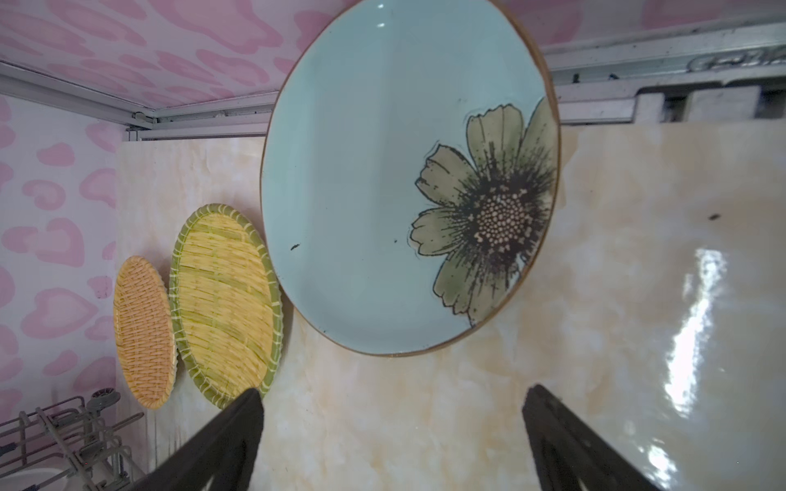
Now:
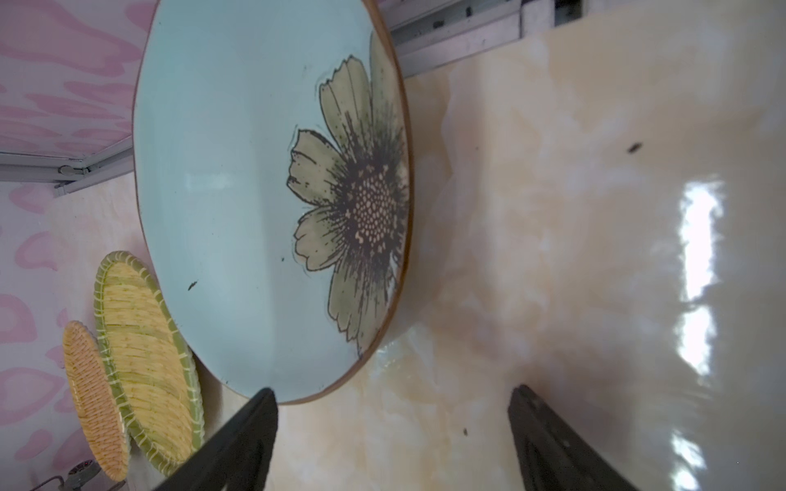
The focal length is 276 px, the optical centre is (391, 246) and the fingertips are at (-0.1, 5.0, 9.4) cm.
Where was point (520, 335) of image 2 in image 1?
[596, 333]
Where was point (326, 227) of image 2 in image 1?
[446, 224]
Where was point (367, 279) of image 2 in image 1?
[482, 269]
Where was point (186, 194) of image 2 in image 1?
[310, 170]
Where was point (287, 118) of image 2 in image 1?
[430, 133]
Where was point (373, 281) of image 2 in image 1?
[489, 272]
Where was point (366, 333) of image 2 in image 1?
[480, 309]
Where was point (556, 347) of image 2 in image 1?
[625, 346]
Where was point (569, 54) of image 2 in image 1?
[679, 144]
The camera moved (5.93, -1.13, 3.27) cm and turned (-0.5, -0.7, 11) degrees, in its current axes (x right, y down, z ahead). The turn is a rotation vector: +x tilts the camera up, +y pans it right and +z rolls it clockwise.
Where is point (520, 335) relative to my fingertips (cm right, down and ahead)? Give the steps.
In image 1: (596, 333)
Lens distortion: small
With the camera's turn undone = (596, 333) rotated by (0.5, 0.7, -11) degrees = (614, 290)
Disparity in x = 614 − 520 = 94 px
Pixels from centre = 614 − 391 = 223 px
Depth = (focal length × move right − pixels from centre × move ahead) ÷ disparity = (276 × 5.93 − 223 × 3.27) ÷ 94 = (1636.68 − 729.21) ÷ 94 = 907.47 ÷ 94 = 9.7 cm
Right of the camera ≈ 4.5 cm
Down from the camera ≈ 2.9 cm
From the fingertips = (right, down, depth) − fingertips = (4.5, 2.9, 9.7) − (-0.1, 5.0, 9.4) = (4.6, -2.1, 0.3) cm
If I closed now, would that point be between the fingertips? maybe
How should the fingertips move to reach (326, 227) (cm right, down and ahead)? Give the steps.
In image 1: (446, 224)
Lens distortion: small
With the camera's turn undone = (446, 224) rotated by (0.5, 0.7, -11) degrees = (444, 211)
Disparity in x = 444 − 326 = 118 px
Pixels from centre = 444 − 391 = 53 px
Depth = (focal length × move right − pixels from centre × move ahead) ÷ disparity = (276 × 5.93 − 53 × 3.27) ÷ 118 = (1636.68 − 173.31) ÷ 118 = 1463.37 ÷ 118 = 12.4 cm
Right of the camera = (x − centre x) × depth ÷ focal length = (326 − 391) × 12.4 ÷ 276 = -2.9 cm
Down from the camera = (y − centre y) × depth ÷ focal length = (227 − 246) × 12.4 ÷ 276 = -0.9 cm
From the fingertips = (right, down, depth) − fingertips = (-2.9, -0.9, 12.4) − (-0.1, 5.0, 9.4) = (-2.8, -5.9, 3.0) cm
If I closed now, would that point be between the fingertips? no
